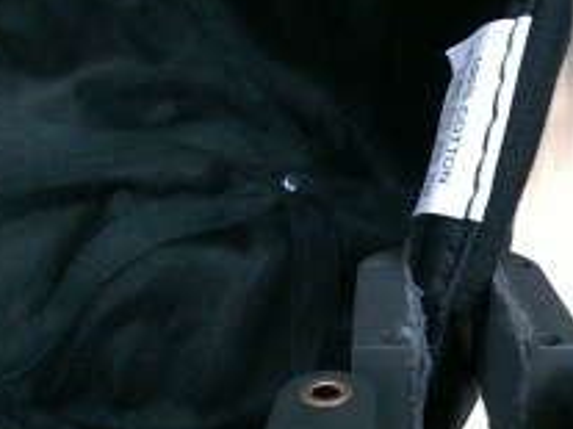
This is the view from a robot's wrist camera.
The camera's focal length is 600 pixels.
**Question:** What distance is the white label at (474,117) from the camera at? A rough figure will do.
**Answer:** Somewhere near 0.09 meters.

**Question:** Depth check: is the surface at (308,62) in front of the surface at (4,280) from the camera's point of view? Answer yes or no.
**Answer:** No

**Question:** Estimate the distance from the camera to the surface at (458,377). A rough figure will do.
**Answer:** Estimated at 0.09 meters.

**Question:** Please report the distance between the lens and the surface at (48,250). A rough figure will do.
**Answer:** Approximately 0.18 meters.

**Question:** I'd like the distance from the camera to the surface at (471,269). A rough figure will do.
**Answer:** Its depth is about 0.09 meters.

**Question:** Work out whether the surface at (355,95) or the surface at (117,308) is the more distant one.
**Answer:** That would be the surface at (355,95).

